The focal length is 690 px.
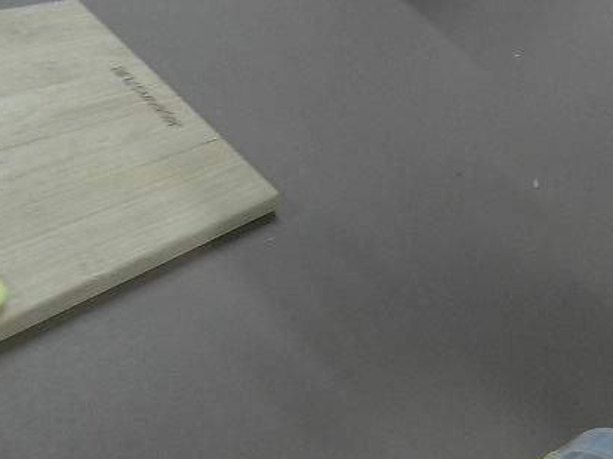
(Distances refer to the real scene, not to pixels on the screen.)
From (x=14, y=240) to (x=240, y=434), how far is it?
0.537 ft

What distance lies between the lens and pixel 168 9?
0.63m

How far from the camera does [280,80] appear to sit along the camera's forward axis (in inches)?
24.16

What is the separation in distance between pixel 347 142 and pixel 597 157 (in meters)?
0.30

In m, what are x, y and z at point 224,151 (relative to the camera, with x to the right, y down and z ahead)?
(-0.058, -0.055, 0.501)

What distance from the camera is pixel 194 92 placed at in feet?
1.85

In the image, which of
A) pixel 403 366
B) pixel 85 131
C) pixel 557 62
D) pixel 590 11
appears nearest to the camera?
pixel 403 366

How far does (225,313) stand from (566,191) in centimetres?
37.7

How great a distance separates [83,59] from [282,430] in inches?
12.10

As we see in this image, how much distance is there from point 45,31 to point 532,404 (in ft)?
1.43

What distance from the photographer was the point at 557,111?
2.453 ft

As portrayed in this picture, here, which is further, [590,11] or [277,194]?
[590,11]

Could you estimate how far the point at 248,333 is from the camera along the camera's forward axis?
1.379 ft

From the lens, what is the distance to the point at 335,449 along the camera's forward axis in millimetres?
384

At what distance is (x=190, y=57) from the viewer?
0.59 meters

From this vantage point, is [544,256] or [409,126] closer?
[544,256]

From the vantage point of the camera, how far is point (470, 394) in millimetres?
440

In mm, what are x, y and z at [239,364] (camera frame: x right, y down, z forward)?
(-39, 79, 403)

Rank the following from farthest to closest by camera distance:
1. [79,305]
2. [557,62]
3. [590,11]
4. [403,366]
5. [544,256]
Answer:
[590,11], [557,62], [544,256], [403,366], [79,305]

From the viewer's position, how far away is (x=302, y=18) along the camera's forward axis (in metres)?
0.70

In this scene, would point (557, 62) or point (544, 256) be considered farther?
point (557, 62)

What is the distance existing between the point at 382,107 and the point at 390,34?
5.51 inches

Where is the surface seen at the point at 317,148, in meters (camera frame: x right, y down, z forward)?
(0.009, -0.065, 0.566)
